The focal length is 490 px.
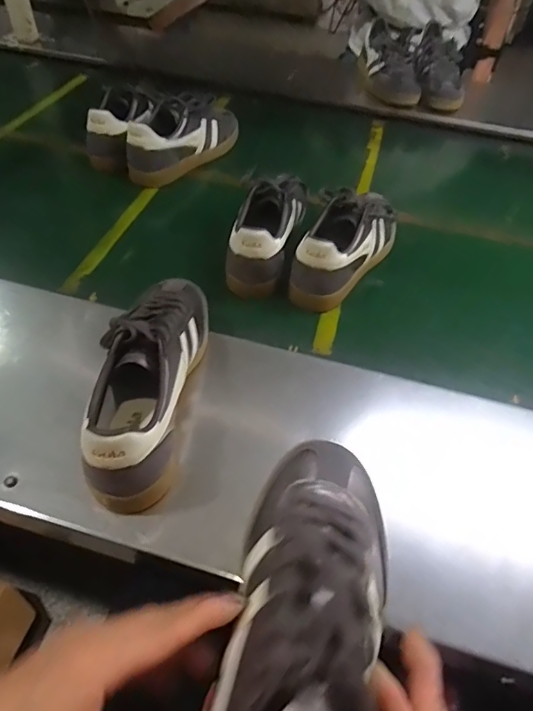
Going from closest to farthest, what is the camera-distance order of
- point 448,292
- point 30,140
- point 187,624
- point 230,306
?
point 187,624
point 230,306
point 448,292
point 30,140

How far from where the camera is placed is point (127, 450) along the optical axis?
38.0 cm

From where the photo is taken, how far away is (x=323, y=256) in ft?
2.00

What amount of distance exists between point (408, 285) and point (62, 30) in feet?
4.23

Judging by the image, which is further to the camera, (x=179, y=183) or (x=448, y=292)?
(x=179, y=183)

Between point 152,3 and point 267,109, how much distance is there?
2.415 feet

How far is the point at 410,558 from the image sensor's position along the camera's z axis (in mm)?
431

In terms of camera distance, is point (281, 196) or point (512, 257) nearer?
point (281, 196)

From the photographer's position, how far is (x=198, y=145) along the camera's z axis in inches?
35.17

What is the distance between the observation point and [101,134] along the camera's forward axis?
83.5 cm

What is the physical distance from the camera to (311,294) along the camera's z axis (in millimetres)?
664

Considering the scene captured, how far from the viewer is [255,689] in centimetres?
22.1

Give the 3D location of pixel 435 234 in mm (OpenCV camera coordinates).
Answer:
(277, -198, 800)

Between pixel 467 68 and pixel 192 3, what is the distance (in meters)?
0.97

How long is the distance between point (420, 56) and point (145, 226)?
2.622 ft

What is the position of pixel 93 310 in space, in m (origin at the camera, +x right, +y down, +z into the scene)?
(-0.233, -0.061, 0.656)

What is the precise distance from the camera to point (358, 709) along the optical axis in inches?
8.61

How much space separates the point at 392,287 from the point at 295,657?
2.054 feet

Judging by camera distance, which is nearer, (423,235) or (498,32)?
(423,235)

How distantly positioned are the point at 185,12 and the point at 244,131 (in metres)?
0.82

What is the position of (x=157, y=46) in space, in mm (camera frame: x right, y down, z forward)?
(-338, -959, 1510)

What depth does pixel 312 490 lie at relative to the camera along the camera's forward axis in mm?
326

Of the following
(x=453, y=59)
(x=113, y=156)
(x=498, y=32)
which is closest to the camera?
(x=113, y=156)
